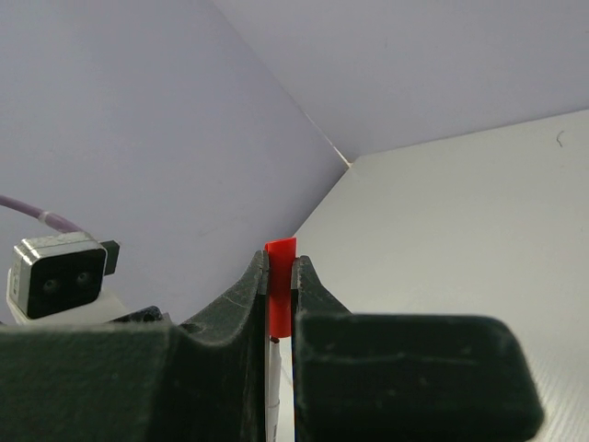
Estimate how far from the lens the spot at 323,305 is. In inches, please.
Its depth is about 3.6 in.
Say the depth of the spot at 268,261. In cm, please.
It's roughly 13.6 cm from the lens.
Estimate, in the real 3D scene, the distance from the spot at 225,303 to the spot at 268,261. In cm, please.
It's about 4.4 cm.
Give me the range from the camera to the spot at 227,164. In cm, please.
I'd estimate 80.8 cm.
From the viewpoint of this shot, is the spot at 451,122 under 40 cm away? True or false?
false
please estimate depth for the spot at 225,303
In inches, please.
Maybe 3.6 in.
